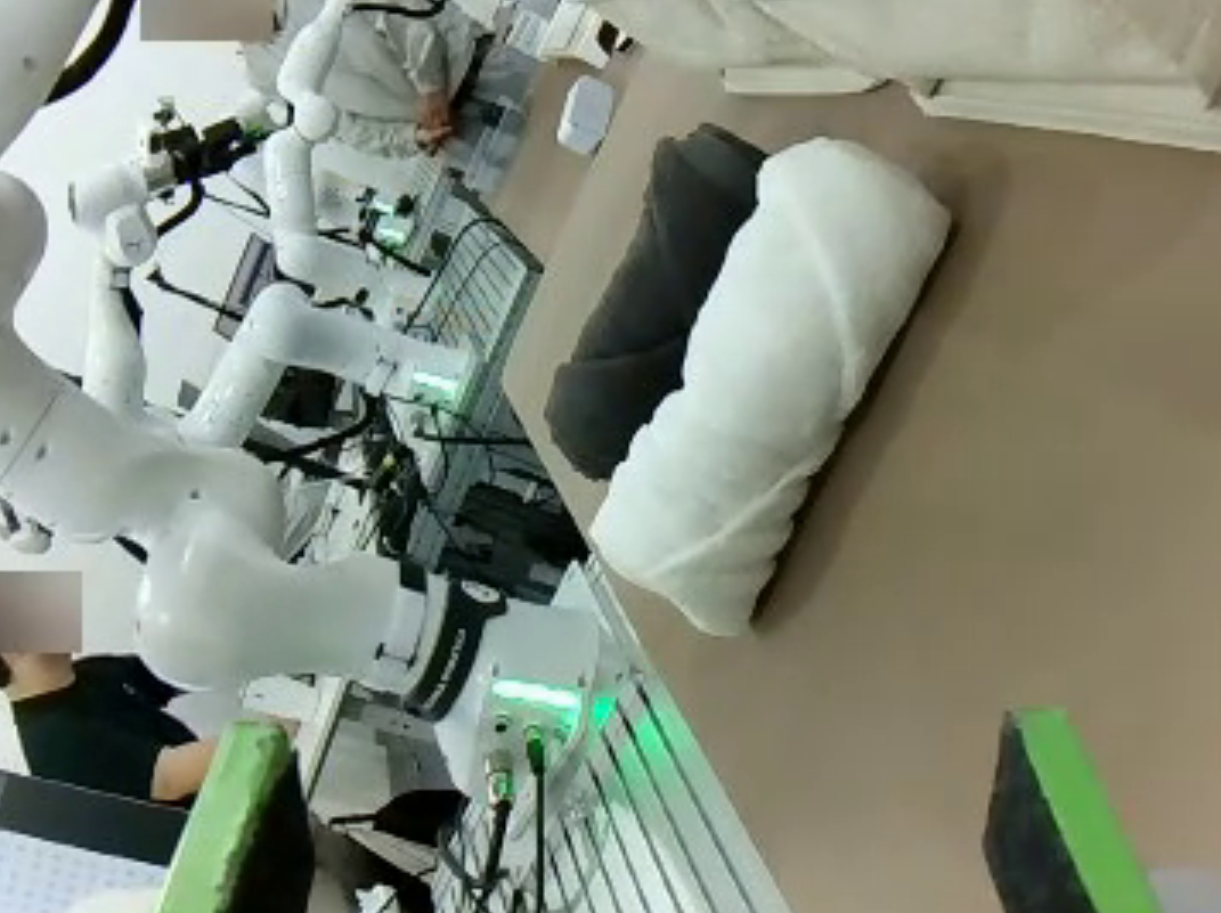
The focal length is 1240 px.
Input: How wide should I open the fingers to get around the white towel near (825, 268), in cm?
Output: 7.3 cm wide.
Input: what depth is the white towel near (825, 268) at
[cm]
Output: About 49.4 cm.
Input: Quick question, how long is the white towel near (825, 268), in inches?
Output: About 8.0 in.
